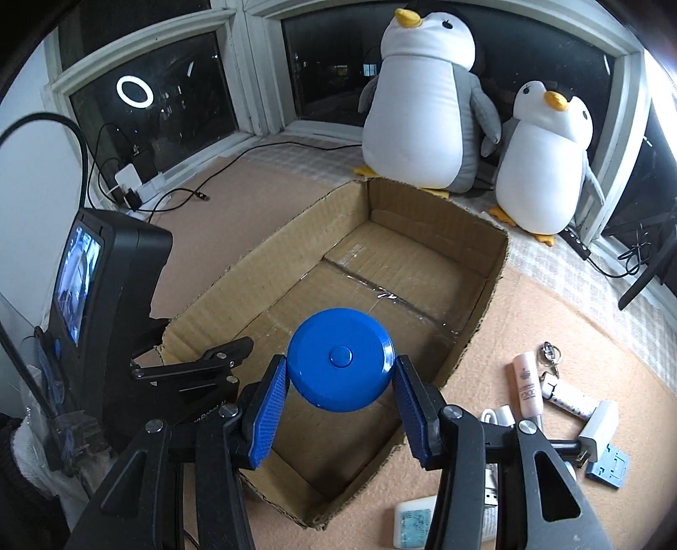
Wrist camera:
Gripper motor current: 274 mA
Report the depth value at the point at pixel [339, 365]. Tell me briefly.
Around 10.8 centimeters.
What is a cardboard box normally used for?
It is normally used for storing or carrying things.
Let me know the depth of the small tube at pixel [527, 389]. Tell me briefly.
15.8 centimeters, roughly.
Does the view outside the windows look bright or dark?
Dark
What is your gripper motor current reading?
274 mA
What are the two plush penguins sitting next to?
The windows
